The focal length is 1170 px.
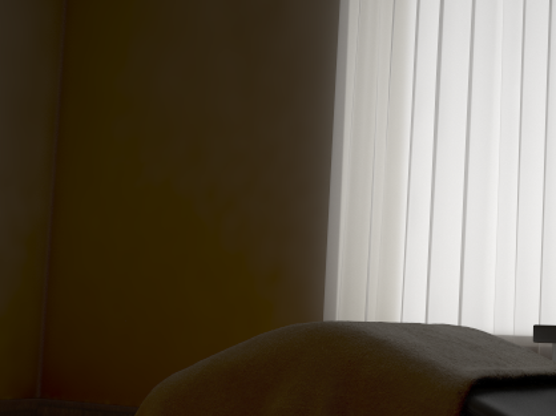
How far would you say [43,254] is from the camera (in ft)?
18.8

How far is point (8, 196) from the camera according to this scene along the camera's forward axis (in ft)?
18.3

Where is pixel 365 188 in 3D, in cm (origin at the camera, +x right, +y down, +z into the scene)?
(34, -8, 458)

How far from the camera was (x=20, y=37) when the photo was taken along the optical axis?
566 cm

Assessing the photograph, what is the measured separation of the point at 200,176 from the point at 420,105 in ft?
3.94

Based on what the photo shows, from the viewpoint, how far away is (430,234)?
14.2 ft

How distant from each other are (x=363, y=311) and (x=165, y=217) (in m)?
1.18

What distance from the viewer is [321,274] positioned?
476 centimetres

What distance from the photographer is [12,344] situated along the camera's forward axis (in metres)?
5.59

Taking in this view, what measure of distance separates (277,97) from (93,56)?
1.15 meters

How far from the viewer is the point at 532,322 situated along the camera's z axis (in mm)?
4074

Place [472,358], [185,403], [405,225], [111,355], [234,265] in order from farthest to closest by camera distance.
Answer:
[111,355], [234,265], [405,225], [185,403], [472,358]

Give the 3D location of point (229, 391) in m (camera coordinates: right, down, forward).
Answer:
(-0.10, 0.38, 2.47)

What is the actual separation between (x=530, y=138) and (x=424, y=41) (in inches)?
24.0

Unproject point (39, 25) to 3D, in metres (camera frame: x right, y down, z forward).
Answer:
(-1.12, -0.86, 5.75)

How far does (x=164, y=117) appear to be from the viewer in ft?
17.7

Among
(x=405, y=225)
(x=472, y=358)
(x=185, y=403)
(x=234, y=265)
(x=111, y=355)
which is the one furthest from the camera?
(x=111, y=355)

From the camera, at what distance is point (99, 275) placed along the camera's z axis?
5535 millimetres

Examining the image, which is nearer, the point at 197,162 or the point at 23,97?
the point at 197,162

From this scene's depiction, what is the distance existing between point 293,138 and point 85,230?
1.24 meters

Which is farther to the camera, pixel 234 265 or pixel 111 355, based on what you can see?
pixel 111 355

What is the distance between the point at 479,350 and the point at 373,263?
2018 mm

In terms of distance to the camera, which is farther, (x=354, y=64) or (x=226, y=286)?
(x=226, y=286)
